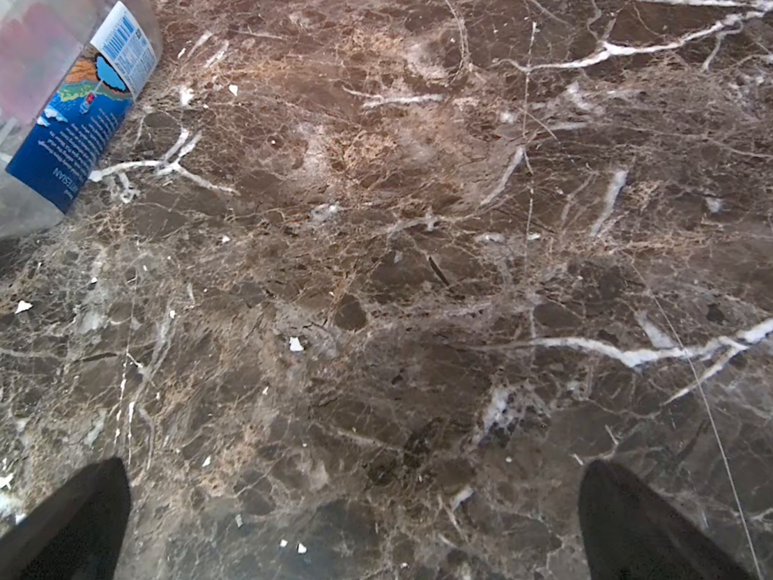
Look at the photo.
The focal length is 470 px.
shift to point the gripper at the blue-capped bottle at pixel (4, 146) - Left: 16.0 cm, up: 1.8 cm
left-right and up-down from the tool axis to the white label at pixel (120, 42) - Left: 12.4 cm, up: 5.4 cm
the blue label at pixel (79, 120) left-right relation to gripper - Left
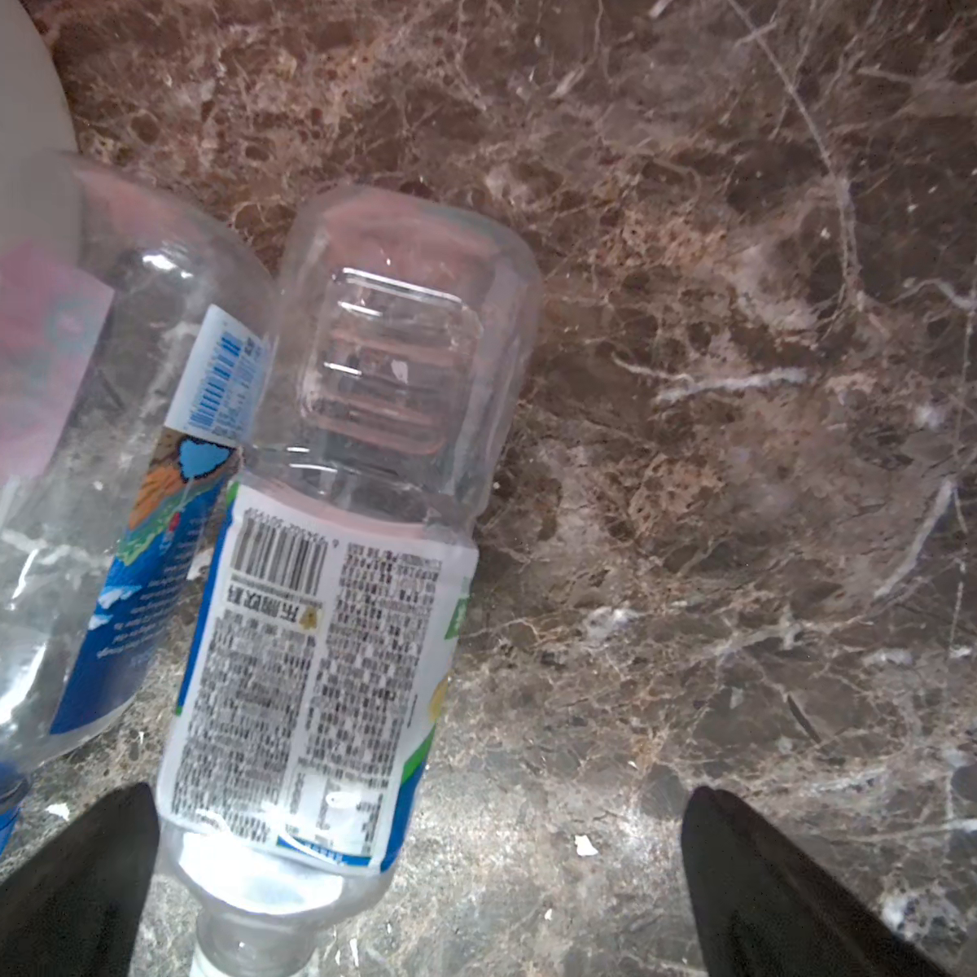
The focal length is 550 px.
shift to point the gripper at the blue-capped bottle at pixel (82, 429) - Left: 7.4 cm, up: 4.6 cm
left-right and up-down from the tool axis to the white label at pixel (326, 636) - Left: 1.8 cm, up: 1.1 cm
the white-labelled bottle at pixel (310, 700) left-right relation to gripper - Left
